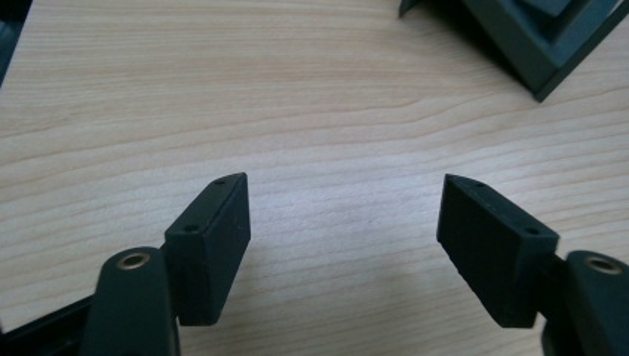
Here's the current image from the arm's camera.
> From where this photo was taken, how far away is the surface at (432,39)? Measure in m. Round it. Leave out the unit.
0.19
> Am I right that the surface at (448,15) is closer to the camera than the surface at (287,276), or not?
no
> how far apart the surface at (387,141) and the surface at (432,39)
Measure in m. Round it. Leave out the unit.
0.08
> Of the surface at (155,275) and the surface at (387,141), which lies nearer to the camera?
surface at (155,275)
> At what distance from the camera does the surface at (356,258) appear? Measure in m. Round it. Leave out the unit.
0.12
> What depth would a depth sensor at the camera report for the surface at (138,229)? Measure in m. Round it. Leave out the unit.
0.12
